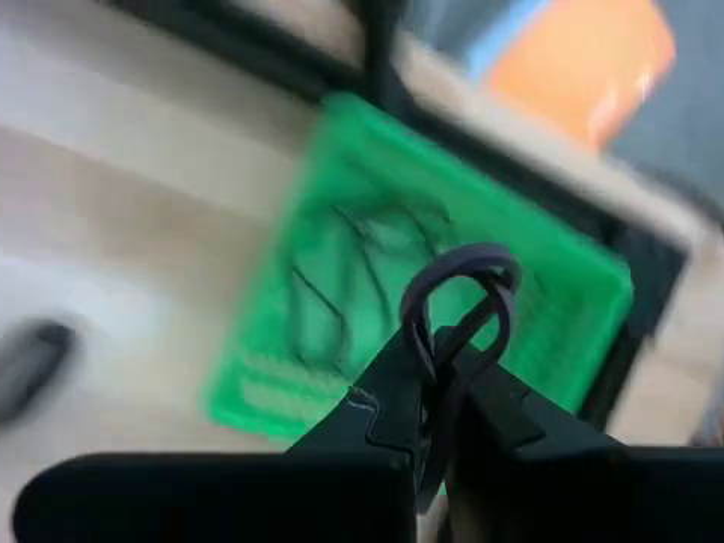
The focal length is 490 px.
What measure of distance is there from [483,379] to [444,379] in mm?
11

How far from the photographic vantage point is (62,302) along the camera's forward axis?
0.641 ft

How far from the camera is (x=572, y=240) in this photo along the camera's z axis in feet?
0.660

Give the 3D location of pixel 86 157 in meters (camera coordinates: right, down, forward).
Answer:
(-0.103, -0.043, 0.188)

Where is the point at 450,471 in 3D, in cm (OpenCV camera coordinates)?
(1.6, 3.6, 8.7)

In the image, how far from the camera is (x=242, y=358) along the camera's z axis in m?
0.204

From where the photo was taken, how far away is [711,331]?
32.1cm

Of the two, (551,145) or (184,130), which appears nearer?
(184,130)

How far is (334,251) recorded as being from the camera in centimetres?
22.3

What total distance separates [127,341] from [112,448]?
48 mm

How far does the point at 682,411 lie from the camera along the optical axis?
0.323 meters

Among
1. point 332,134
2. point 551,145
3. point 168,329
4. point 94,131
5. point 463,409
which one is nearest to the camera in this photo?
point 463,409

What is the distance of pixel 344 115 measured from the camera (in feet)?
0.524

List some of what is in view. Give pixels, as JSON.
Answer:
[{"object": "dark rubber band", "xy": [457, 287]}]

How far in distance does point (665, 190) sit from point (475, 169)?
13.5 centimetres

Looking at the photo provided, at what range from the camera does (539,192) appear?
23.9cm

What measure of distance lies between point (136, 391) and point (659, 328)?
0.300m
